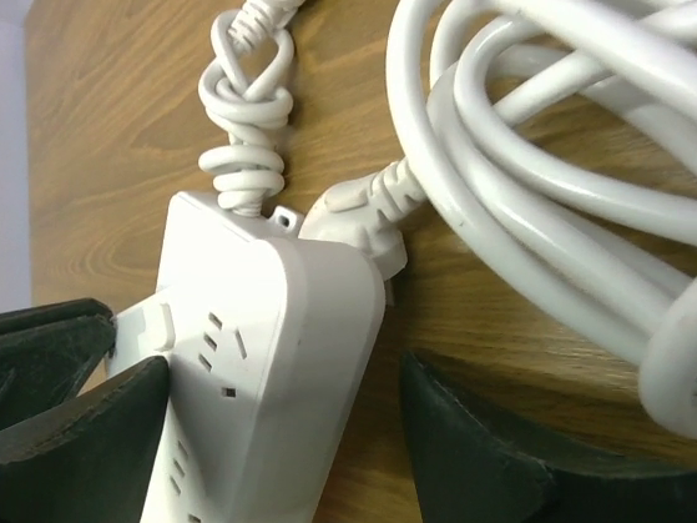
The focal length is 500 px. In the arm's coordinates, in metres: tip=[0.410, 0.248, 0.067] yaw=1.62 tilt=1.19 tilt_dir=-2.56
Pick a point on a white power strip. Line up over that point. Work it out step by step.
White power strip: pixel (263, 325)
Spot straight below the gripper: (283, 366)
Gap right in the image ≈ 0.034 m (measured parallel to the ground, though from here the point appears left of the landing spot)
Gap up in the image ≈ 0.011 m
Image right, in the arm's axes = (cos(yaw), sin(yaw)) = (cos(1.62), sin(1.62)) = (-0.049, 0.999)
Image up, in the arm's axes = (-sin(yaw), cos(yaw)) = (-0.999, -0.049)
Move = gap right * image right + gap up * image up = 0.034 * (-0.049, 0.999) + 0.011 * (-0.999, -0.049) = (-0.013, 0.033) m
Target = tip + move = (0.410, 0.248) + (-0.013, 0.033) = (0.397, 0.281) m
Distance to move = sqrt((-0.013)^2 + 0.033^2) = 0.035 m
Already lined up (within 0.02 m)? 0.035 >= 0.02, so no
